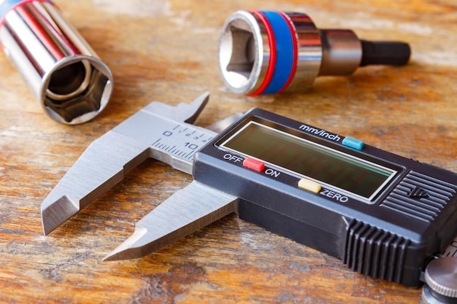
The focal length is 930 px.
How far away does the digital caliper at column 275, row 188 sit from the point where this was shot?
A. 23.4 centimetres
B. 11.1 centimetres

A

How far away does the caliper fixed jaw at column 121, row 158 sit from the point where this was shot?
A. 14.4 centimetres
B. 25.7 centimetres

B

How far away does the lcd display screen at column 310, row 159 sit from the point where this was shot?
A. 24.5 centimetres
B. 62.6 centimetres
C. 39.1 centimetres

A

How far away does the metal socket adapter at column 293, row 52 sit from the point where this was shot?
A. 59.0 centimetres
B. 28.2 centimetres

B

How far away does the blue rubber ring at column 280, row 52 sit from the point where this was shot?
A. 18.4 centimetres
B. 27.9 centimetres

B

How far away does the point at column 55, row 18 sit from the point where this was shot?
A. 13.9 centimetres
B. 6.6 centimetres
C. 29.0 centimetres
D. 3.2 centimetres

C

